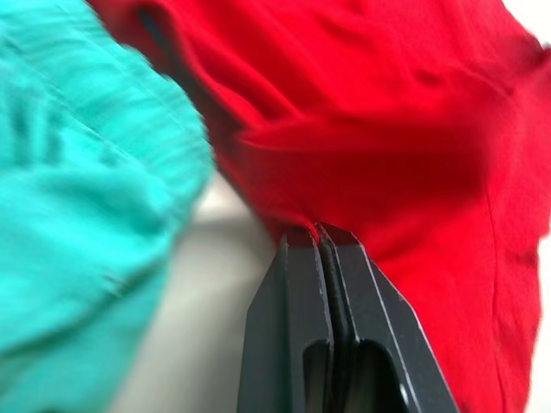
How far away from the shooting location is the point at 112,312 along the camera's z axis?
0.213 ft

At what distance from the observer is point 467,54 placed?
0.654 feet

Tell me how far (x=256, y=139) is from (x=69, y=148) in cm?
4.7

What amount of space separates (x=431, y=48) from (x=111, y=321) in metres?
0.200

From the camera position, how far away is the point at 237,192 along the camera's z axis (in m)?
0.098

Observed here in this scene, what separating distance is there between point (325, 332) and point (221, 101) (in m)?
0.073

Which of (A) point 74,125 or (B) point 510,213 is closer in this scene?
(A) point 74,125

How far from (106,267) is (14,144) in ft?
0.106

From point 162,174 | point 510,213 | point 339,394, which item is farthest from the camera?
point 510,213

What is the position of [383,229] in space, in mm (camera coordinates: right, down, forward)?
(33, 7, 104)

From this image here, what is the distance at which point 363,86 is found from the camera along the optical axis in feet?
0.465

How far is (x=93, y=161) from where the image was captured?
75mm

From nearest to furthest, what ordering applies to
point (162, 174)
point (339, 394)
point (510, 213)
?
point (339, 394), point (162, 174), point (510, 213)

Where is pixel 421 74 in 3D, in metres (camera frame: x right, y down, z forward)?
(0.073, -0.066, 0.169)

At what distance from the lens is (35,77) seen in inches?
3.02

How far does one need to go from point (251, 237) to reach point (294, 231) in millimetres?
19

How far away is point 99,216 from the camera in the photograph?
69 mm

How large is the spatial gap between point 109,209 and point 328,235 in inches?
1.89

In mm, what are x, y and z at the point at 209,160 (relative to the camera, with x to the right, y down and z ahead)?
(-18, -13, 93)

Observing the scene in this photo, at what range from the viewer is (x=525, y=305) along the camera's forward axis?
0.129m

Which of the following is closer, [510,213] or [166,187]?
[166,187]

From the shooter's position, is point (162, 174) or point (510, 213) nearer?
point (162, 174)

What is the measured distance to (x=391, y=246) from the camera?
0.103 m
